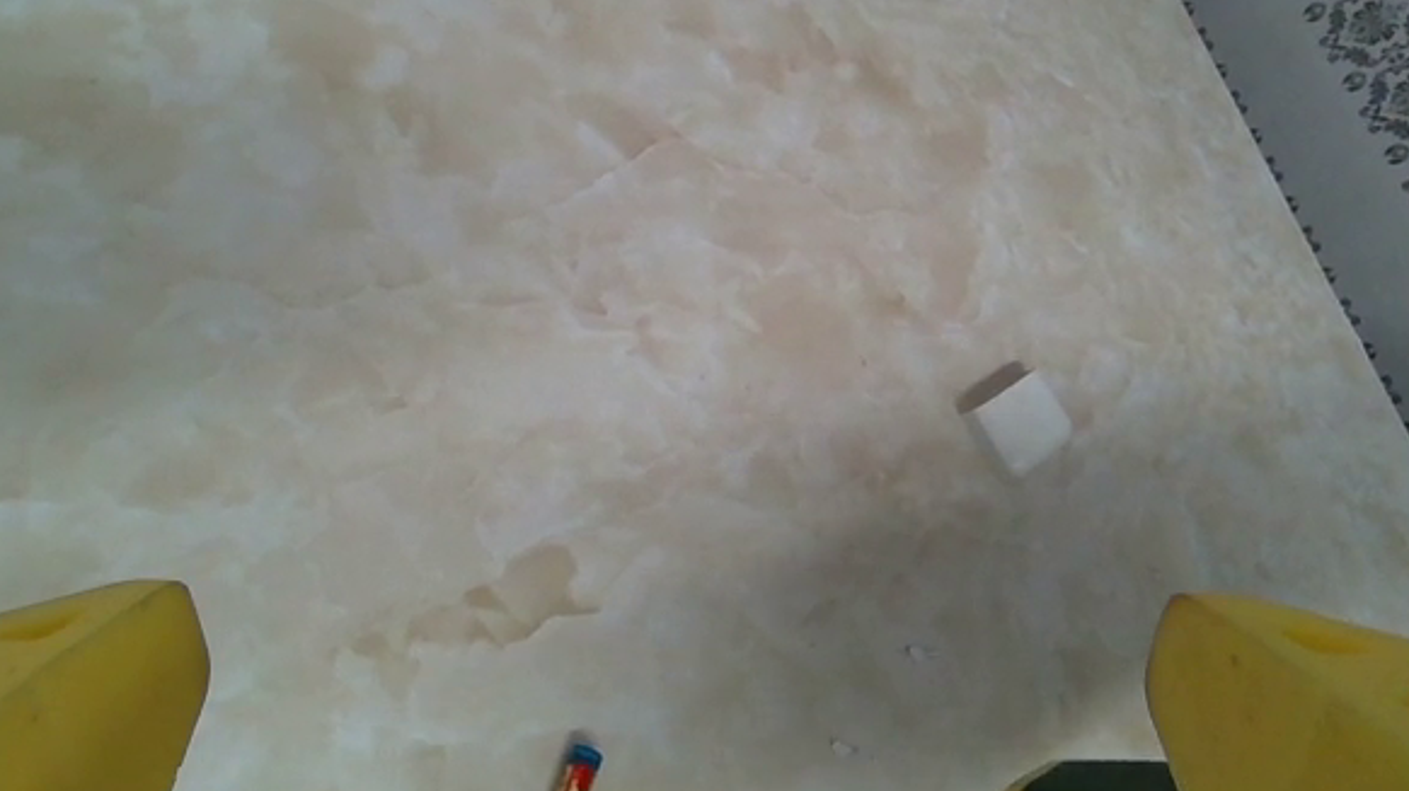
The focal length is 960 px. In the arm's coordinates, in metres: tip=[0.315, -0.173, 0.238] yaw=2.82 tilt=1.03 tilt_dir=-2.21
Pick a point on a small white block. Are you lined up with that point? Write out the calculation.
Small white block: pixel (1020, 426)
Going straight down, the gripper lands at: (311, 741)
Gap right in the picture ≈ 0.285 m
Gap up in the picture ≈ 0.140 m
Picture right, in the arm's axes = (cos(yaw), sin(yaw)) = (cos(2.82), sin(2.82)) = (-0.949, 0.316)
Picture up, in the arm's axes = (-sin(yaw), cos(yaw)) = (-0.316, -0.949)
Move = gap right * picture right + gap up * picture up = 0.285 * (-0.949, 0.316) + 0.140 * (-0.316, -0.949) = (-0.315, -0.043) m
Goal = tip + move = (0.315, -0.173) + (-0.315, -0.043) = (0.000, -0.216) m
Length of the move = sqrt((-0.315)^2 + (-0.043)^2) = 0.318 m
Lined up (within 0.02 m)? 0.318 >= 0.02, so no
